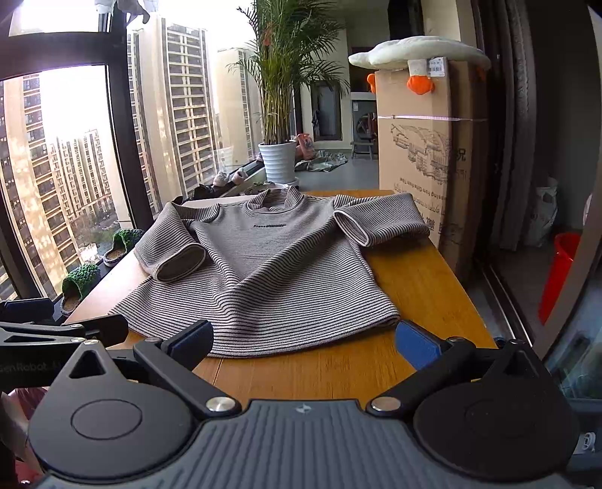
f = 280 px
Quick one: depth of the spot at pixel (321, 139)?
398.4 centimetres.
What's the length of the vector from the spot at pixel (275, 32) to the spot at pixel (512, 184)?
207.9 centimetres.
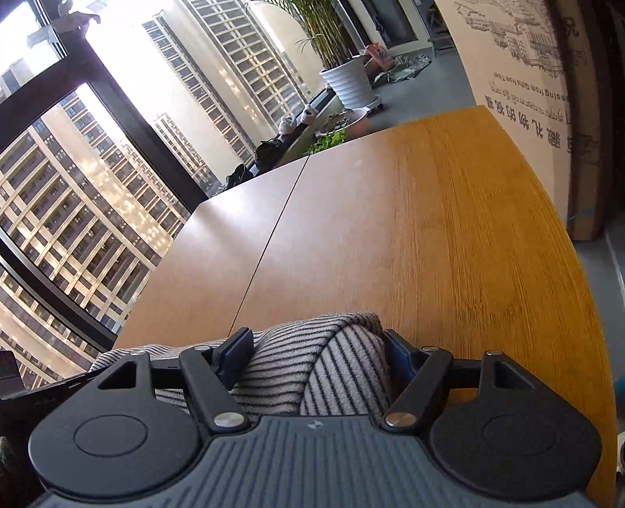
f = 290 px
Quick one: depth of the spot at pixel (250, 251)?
32.0 centimetres.
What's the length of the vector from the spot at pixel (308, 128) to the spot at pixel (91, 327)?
154.5 centimetres.
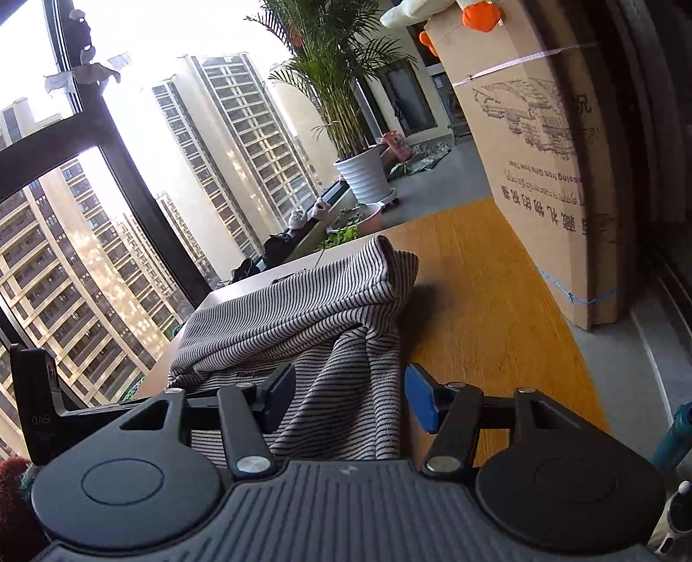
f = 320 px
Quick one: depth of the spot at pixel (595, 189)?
50.0 centimetres.
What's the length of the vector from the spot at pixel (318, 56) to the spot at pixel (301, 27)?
28.1 centimetres.
